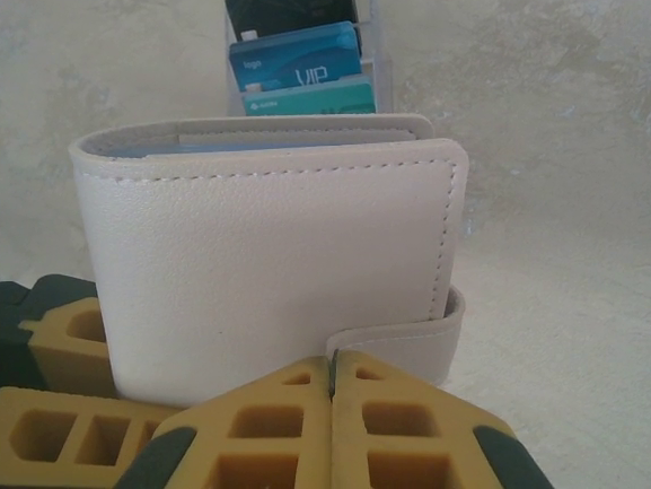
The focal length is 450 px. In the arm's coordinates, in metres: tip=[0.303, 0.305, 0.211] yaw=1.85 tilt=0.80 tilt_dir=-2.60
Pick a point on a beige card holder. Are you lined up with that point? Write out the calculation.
Beige card holder: pixel (267, 241)
Spot straight below the gripper: (421, 358)
Gap right in the picture ≈ -0.006 m
Gap up in the picture ≈ 0.025 m
Picture right, in the arm's axes = (cos(yaw), sin(yaw)) = (cos(1.85), sin(1.85)) = (-0.276, 0.961)
Picture up, in the arm's axes = (-sin(yaw), cos(yaw)) = (-0.961, -0.276)
Move = gap right × picture right + gap up × picture up = -0.006 × (-0.276, 0.961) + 0.025 × (-0.961, -0.276) = (-0.022, -0.013) m
New position = tip + move = (0.303, 0.305) + (-0.022, -0.013) = (0.281, 0.292) m
Length of the move = √((-0.022)² + (-0.013)²) = 0.026 m
Lined up (within 0.02 m)? 0.026 ≥ 0.02, so no
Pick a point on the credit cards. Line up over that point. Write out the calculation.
Credit cards: pixel (296, 54)
Spot straight below the gripper: (421, 358)
Gap right in the picture ≈ -0.064 m
Gap up in the picture ≈ 0.189 m
Picture right, in the arm's axes = (cos(yaw), sin(yaw)) = (cos(1.85), sin(1.85)) = (-0.276, 0.961)
Picture up, in the arm's axes = (-sin(yaw), cos(yaw)) = (-0.961, -0.276)
Move = gap right × picture right + gap up × picture up = -0.064 × (-0.276, 0.961) + 0.189 × (-0.961, -0.276) = (-0.164, -0.114) m
New position = tip + move = (0.303, 0.305) + (-0.164, -0.114) = (0.139, 0.191) m
Length of the move = √((-0.164)² + (-0.114)²) = 0.200 m
Lined up before the move (within 0.02 m)? 0.200 ≥ 0.02, so no
